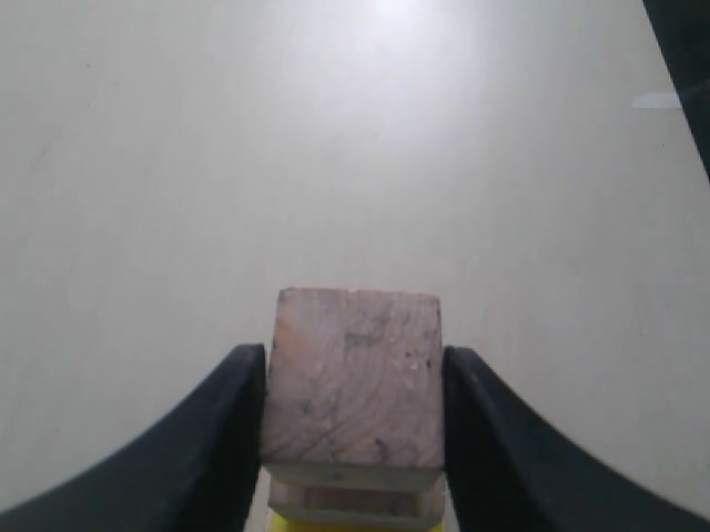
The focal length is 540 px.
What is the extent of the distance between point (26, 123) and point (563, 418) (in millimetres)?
494

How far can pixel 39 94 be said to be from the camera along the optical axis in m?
0.51

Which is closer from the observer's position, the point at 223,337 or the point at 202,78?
the point at 223,337

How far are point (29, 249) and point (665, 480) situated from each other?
460 mm

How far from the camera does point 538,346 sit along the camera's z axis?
0.37m

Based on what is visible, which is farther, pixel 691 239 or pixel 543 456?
pixel 691 239

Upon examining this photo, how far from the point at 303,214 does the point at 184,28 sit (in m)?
0.26

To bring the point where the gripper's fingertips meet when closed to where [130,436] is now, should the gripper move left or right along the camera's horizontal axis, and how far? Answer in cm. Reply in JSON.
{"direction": "left", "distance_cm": 14.1}

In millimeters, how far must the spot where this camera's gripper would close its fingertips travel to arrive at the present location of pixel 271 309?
277

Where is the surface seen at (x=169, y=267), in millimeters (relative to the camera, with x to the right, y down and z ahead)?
(-137, 20, 408)

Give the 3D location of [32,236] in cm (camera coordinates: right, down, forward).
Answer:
(-24.7, -0.3, 42.5)

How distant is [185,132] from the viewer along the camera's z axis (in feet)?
1.58

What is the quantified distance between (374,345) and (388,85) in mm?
430

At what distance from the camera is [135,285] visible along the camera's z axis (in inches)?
15.79

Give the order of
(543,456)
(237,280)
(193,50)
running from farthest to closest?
1. (193,50)
2. (237,280)
3. (543,456)

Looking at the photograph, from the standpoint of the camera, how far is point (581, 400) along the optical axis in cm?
35.1

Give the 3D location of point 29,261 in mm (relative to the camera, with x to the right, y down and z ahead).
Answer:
(-243, 15, 414)

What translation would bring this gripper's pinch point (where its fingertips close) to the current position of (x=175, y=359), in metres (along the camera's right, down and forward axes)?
(-0.121, 0.048, 0.251)

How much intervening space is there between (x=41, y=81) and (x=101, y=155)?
0.395 feet

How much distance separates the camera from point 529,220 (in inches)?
16.77

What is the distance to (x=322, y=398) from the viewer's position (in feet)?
0.30

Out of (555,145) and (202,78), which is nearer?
(555,145)

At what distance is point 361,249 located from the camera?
1.357 ft

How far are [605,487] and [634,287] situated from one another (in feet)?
1.19

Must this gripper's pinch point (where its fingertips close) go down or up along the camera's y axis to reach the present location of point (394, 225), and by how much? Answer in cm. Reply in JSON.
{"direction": "up", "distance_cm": 4.4}

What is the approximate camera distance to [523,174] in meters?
0.45

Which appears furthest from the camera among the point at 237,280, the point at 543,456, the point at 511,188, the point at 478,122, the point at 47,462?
the point at 478,122
